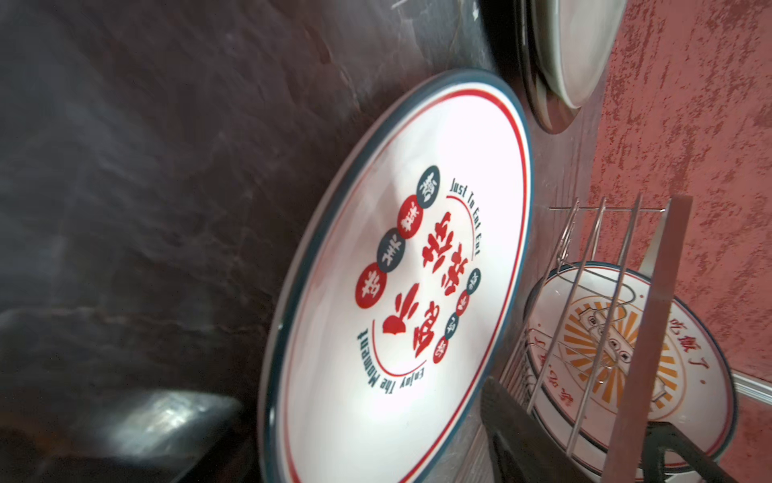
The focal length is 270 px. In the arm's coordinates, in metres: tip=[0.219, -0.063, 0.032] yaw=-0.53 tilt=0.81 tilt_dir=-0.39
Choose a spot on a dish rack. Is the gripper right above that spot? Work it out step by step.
Dish rack: at (641, 364)
Spot straight below the gripper: (341, 363)
Offset right in the picture: about 0.176 m
Offset up in the picture: about -0.059 m
Picture right, in the arm's axes = (cos(yaw), sin(yaw)) = (cos(-0.53), sin(-0.53)) = (0.863, -0.506)
Picture up, in the arm's axes = (-sin(yaw), cos(yaw)) = (0.506, 0.863)
Move = offset right * picture right + offset up * picture up = 0.176 * (0.863, -0.506) + (-0.059) * (0.506, 0.863) = (0.122, -0.140) m
Target = tip + move = (0.219, -0.063) + (0.122, -0.140) = (0.341, -0.203) m
Distance to move = sqrt(0.122^2 + (-0.140)^2) = 0.186 m
Lined up (within 0.02 m)? 0.186 >= 0.02, so no
